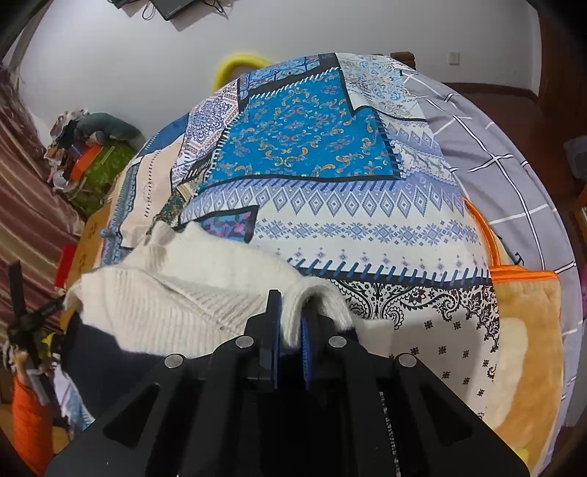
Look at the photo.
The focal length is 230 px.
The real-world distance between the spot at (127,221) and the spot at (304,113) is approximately 18 inches.
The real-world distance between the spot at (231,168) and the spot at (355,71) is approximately 11 inches.
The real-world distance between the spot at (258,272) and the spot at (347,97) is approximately 11 inches.
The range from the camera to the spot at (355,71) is 12 inches.
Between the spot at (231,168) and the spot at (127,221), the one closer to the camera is the spot at (231,168).
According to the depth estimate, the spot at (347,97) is 11 inches from the camera.
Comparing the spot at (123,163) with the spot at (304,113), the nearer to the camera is the spot at (304,113).
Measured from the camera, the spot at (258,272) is 6 inches away.
